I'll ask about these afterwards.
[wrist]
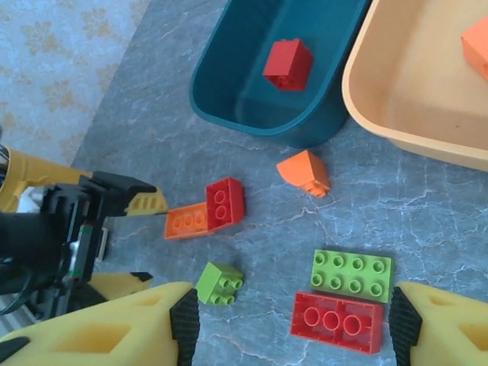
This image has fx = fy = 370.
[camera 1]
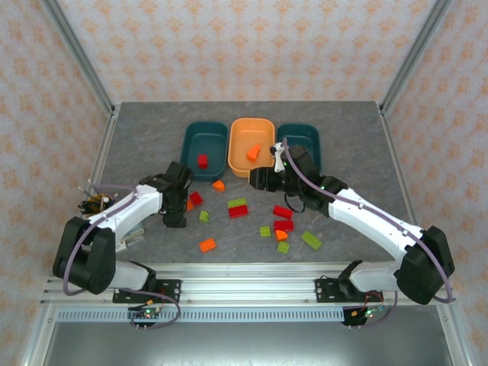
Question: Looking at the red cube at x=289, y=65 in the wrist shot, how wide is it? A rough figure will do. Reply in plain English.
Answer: Measured across, the red cube at x=289, y=65 in the wrist shot comes to 4 cm.

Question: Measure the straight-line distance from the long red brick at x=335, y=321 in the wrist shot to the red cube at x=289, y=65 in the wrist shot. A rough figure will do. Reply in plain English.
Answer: Straight-line distance, the long red brick at x=335, y=321 in the wrist shot to the red cube at x=289, y=65 in the wrist shot: 23 cm.

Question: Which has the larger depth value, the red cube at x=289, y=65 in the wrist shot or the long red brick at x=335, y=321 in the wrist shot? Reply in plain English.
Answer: Of the red cube at x=289, y=65 in the wrist shot and the long red brick at x=335, y=321 in the wrist shot, the more distant from the viewpoint is the red cube.

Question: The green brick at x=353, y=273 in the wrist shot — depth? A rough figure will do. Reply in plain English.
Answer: The image puts the green brick at x=353, y=273 in the wrist shot at a depth of 27 cm.

